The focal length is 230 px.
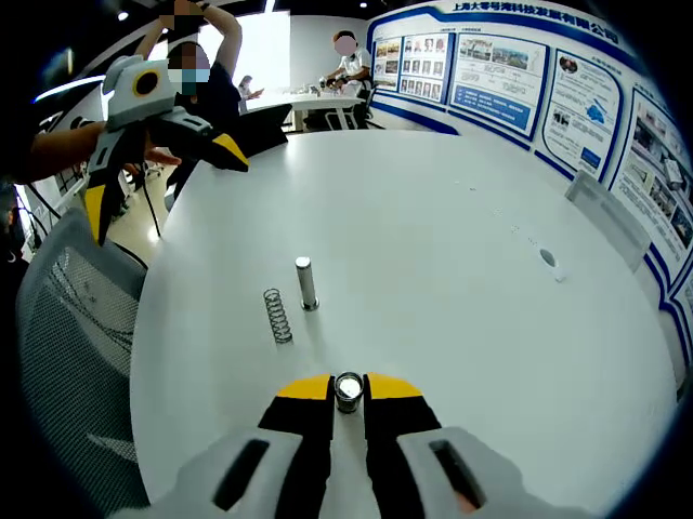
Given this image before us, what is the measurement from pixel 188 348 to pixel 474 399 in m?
0.261

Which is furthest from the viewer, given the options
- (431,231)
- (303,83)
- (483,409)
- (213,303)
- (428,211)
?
(303,83)

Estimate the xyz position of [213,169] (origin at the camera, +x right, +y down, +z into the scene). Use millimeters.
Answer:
(-342, -247, 461)

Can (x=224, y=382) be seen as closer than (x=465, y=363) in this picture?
Yes

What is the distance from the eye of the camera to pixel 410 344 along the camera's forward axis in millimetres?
188

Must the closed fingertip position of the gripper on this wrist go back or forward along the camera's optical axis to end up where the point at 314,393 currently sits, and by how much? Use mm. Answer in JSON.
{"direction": "back", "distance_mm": 44}

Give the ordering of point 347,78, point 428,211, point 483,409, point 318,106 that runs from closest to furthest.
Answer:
point 483,409 → point 428,211 → point 318,106 → point 347,78

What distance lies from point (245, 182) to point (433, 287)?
386 millimetres

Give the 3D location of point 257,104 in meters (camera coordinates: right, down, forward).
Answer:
(-0.994, -1.742, 1.827)

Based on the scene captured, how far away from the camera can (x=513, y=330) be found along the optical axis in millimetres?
195

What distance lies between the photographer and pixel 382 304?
8.52 inches

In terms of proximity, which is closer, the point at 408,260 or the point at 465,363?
the point at 465,363

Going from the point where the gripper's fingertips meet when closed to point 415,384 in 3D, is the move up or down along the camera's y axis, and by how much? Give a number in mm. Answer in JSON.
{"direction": "down", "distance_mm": 33}

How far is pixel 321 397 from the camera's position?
79 mm

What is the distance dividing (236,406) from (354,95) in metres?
2.662

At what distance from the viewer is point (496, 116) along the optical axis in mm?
1560

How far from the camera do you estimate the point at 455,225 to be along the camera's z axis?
31.7cm

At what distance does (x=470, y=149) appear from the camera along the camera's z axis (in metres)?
0.676

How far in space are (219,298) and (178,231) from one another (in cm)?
18.1

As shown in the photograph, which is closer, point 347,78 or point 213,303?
point 213,303

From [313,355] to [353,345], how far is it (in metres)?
0.035

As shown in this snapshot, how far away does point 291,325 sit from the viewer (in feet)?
0.643

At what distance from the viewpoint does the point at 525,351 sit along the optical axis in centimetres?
17.6

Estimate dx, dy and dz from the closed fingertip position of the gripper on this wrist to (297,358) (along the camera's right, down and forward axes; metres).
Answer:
(-0.048, 0.013, 0.050)

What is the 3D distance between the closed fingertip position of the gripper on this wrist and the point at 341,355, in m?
0.056

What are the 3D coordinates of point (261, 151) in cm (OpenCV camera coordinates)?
(-23.9, -31.2, 52.5)

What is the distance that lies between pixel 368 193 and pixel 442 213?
125mm
